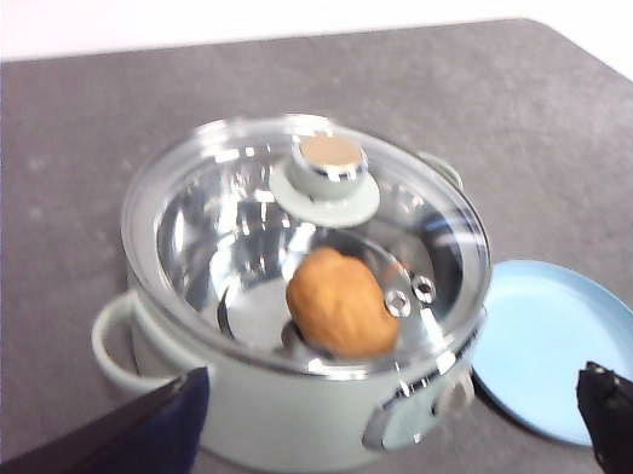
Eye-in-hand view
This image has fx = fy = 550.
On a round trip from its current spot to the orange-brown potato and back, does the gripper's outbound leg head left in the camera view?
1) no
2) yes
2)

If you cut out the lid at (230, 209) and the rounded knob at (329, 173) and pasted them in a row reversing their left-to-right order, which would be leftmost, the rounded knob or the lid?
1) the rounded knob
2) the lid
1)

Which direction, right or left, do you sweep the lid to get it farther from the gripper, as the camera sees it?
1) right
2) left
2)

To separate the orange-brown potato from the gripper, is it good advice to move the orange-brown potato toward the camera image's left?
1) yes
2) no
1)

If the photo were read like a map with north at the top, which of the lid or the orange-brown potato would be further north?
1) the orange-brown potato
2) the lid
2)

